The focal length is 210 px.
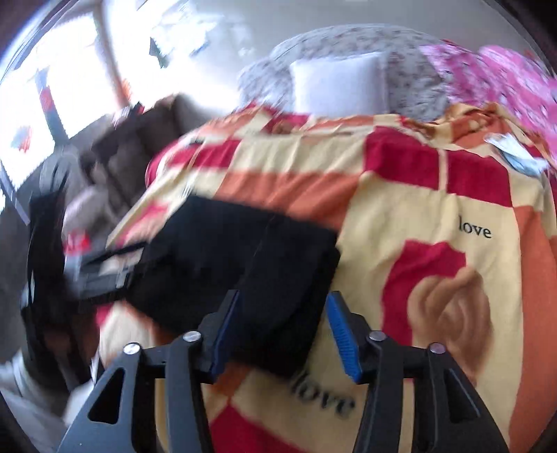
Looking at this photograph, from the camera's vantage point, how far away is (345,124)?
51.4 cm

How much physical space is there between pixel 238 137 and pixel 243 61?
0.904 meters

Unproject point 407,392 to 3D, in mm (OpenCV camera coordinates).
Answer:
(93, 114, 109)

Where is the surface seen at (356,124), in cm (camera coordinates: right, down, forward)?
(20.6, -32.0, 51.0)

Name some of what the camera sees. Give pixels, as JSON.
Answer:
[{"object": "blown-out window", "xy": [66, 87]}]

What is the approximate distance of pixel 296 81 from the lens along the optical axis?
0.724 m

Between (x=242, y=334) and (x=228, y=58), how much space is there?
5.355 feet

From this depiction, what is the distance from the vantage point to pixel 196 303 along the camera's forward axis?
0.533 ft

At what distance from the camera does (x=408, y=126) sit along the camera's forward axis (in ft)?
1.596

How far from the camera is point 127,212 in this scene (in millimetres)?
1697

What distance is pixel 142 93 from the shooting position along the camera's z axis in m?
1.527

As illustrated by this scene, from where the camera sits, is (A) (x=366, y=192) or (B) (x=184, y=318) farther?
(A) (x=366, y=192)

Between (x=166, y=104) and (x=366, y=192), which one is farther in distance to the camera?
(x=166, y=104)

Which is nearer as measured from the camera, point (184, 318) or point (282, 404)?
point (282, 404)

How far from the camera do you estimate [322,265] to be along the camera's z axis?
0.171 m

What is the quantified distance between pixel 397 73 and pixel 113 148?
185.1 cm

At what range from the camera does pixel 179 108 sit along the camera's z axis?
60.70 inches

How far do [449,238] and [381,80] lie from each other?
2.397 feet
